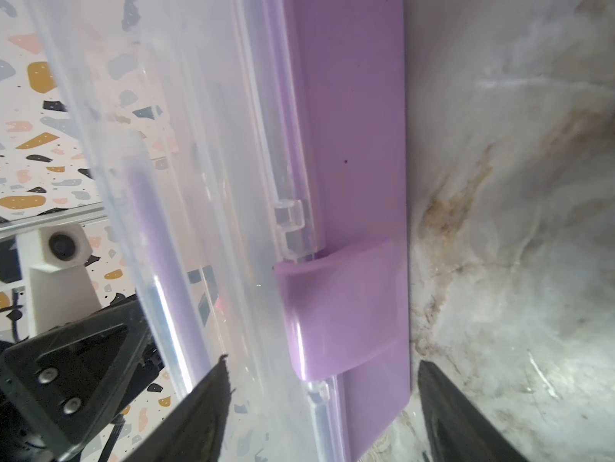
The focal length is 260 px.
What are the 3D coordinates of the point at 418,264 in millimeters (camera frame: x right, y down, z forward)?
(66, 18, 149)

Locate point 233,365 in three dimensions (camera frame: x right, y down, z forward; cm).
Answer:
(-4.4, 7.5, 15.9)

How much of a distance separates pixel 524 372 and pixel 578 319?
0.123ft

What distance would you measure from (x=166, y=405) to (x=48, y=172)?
55.2 centimetres

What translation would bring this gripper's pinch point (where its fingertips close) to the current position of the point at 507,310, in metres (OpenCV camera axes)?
(0.084, -0.017, 0.016)

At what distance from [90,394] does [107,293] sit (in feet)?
2.031

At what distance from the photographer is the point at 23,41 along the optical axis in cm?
32.5

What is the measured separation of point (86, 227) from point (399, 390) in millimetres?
779

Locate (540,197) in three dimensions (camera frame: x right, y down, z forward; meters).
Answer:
(0.087, -0.012, 0.090)

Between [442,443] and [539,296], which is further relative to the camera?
[539,296]

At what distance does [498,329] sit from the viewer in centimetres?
11.8

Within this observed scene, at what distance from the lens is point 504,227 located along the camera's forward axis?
0.341ft

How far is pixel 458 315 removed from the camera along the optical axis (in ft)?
0.441

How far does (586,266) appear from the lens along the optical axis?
8.4 centimetres

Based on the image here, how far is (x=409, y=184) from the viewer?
0.455 feet

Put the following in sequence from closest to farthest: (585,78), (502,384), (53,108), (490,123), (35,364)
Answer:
(585,78), (490,123), (502,384), (35,364), (53,108)

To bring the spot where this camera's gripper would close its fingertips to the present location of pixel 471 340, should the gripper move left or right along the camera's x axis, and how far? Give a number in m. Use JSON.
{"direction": "right", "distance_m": 0.080}

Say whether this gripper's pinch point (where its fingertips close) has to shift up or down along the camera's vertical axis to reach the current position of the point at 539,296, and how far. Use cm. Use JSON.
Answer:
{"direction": "up", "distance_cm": 2.5}

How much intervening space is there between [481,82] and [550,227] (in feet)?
0.191

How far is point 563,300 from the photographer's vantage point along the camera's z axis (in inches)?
3.64

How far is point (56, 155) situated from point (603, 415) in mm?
711

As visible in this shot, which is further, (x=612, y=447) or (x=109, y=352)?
(x=109, y=352)

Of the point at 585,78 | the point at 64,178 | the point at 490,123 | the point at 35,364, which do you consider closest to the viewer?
the point at 585,78

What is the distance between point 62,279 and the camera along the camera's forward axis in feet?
0.680

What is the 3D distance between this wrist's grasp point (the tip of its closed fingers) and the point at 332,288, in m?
0.030

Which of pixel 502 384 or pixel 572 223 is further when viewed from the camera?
pixel 502 384

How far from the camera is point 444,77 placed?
108 millimetres
